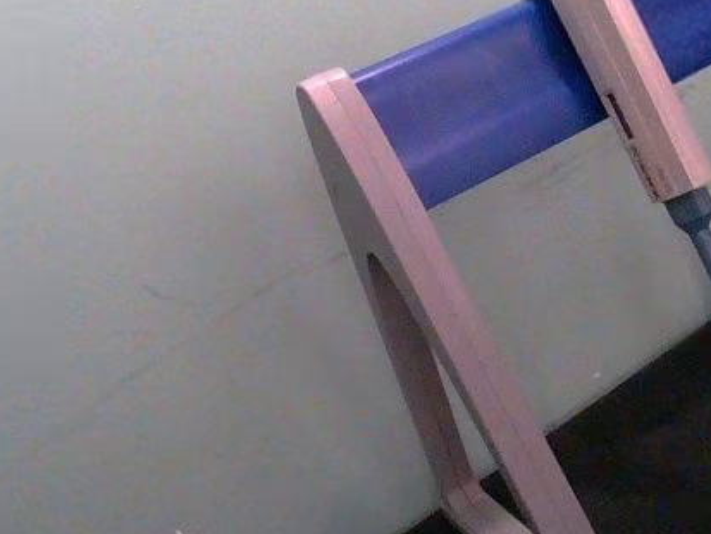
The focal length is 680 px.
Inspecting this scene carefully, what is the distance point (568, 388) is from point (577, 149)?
15.8 centimetres

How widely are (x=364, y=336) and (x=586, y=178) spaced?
174mm

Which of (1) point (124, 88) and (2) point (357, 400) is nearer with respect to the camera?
(1) point (124, 88)

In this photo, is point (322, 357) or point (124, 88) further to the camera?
point (322, 357)

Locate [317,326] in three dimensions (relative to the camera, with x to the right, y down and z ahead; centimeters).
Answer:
(-2.2, 3.5, 40.3)

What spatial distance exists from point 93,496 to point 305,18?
0.29m

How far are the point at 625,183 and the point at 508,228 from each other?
9.0 cm

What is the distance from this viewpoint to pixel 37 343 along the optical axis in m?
0.36

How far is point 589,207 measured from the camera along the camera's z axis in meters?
0.43

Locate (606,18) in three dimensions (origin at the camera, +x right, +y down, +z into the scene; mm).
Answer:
(77, -76, 200)

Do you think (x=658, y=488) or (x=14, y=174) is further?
(x=14, y=174)

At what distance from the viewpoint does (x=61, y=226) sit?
0.35m

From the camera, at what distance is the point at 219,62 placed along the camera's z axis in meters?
0.35

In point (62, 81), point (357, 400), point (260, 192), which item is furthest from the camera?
point (357, 400)

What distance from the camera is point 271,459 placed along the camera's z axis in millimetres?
416

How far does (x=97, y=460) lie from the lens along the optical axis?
0.39 meters

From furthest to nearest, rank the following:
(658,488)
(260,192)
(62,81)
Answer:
(260,192) > (62,81) > (658,488)

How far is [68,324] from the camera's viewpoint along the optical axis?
367 millimetres

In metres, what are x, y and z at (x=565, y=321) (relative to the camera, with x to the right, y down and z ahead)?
(0.138, 0.035, 0.439)

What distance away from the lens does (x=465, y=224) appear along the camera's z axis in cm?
41.2

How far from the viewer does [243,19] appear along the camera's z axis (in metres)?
0.35

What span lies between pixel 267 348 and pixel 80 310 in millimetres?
102

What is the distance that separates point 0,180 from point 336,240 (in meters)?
0.17
